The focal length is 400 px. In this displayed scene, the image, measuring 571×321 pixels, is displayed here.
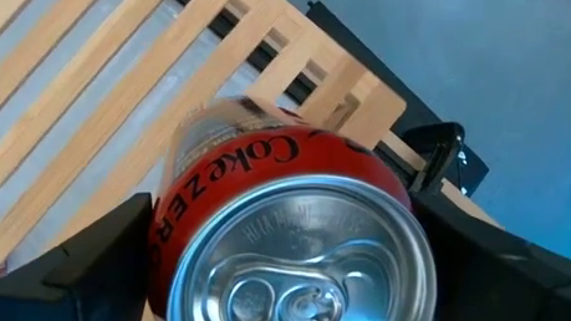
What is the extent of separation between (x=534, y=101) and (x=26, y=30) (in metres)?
1.476

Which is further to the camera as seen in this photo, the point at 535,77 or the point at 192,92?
the point at 535,77

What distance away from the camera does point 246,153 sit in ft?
0.276

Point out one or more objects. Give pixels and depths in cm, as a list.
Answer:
- red can [285,250]: 8.2 cm

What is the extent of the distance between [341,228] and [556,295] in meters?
0.035

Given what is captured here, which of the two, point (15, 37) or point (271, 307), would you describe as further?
point (15, 37)

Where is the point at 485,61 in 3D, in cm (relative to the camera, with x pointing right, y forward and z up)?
(62.8, 133.4, 31.4)

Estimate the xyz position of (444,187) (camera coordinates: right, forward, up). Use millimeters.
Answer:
(148, 397, -25)

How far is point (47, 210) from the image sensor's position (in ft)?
0.686

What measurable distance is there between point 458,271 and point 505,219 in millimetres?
1409

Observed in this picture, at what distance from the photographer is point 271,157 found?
82 millimetres

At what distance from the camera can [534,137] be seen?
135.0 centimetres

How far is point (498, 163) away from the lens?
1.332 metres

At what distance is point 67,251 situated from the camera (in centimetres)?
6.9

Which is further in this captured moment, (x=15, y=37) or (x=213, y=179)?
(x=15, y=37)

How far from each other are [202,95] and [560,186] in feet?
4.809

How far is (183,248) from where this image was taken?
77 mm

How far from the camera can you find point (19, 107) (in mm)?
209
